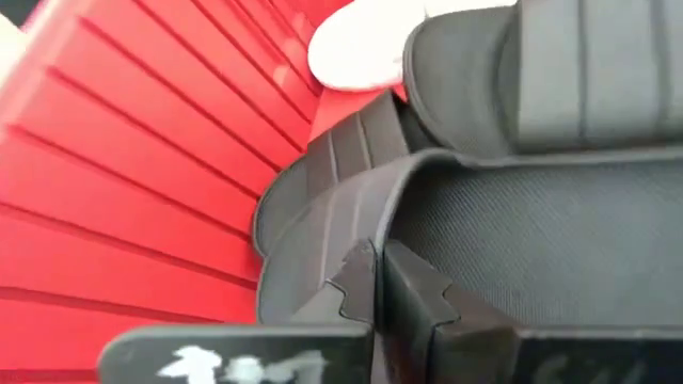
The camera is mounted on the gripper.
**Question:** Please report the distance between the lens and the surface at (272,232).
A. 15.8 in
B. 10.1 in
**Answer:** B

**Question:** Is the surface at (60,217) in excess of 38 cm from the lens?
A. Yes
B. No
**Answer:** B

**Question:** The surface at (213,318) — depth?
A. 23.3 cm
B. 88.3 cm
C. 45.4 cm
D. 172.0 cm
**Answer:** A

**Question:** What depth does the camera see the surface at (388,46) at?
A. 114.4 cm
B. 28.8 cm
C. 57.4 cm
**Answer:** B

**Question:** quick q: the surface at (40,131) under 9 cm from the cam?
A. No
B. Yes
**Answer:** A

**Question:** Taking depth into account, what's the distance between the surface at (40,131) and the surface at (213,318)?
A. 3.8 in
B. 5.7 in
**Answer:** B

